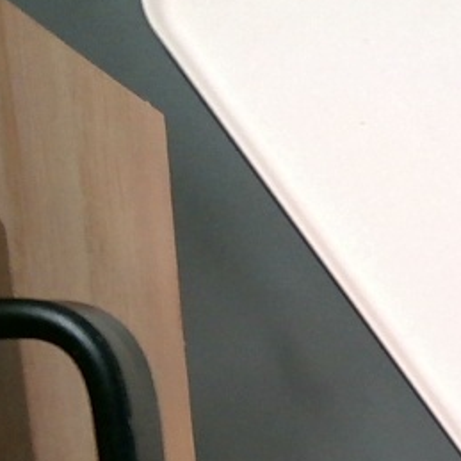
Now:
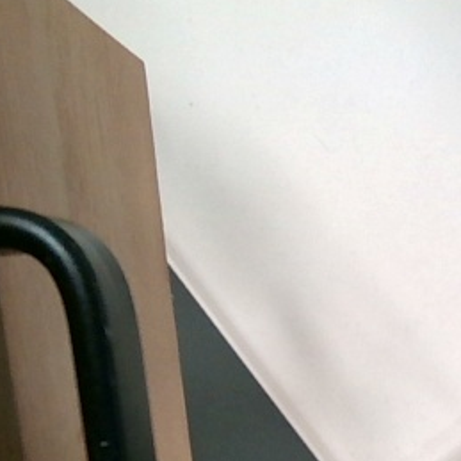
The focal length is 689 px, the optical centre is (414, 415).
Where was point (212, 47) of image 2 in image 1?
[388, 66]
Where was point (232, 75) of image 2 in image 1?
[407, 95]
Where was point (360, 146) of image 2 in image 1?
out of view
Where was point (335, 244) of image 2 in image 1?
out of view
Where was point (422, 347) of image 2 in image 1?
out of view
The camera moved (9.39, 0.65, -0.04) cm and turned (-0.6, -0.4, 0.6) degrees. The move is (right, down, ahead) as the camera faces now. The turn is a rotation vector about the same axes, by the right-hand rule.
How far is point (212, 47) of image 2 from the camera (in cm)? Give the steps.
Match in image 1: (388, 66)
Lens distortion: too large to triangulate
Depth by eye ≈ 36.0 cm
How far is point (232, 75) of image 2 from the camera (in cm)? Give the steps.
Match in image 1: (407, 95)
Lens distortion: small
With the camera's turn undone = (407, 95) rotated by (0.6, 0.4, -0.6) degrees = (408, 86)
Parallax in x = 408 − 232 = 176 px
Pixels from centre = 408 − 414 = -6 px
Depth = (focal length × move right − pixels from centre × move ahead) ÷ parallax = (689 × 9.39 − (-6) × (-0.04)) ÷ 176 = (6469.71 − 0.24) ÷ 176 = 6469.47 ÷ 176 = 36.8 cm
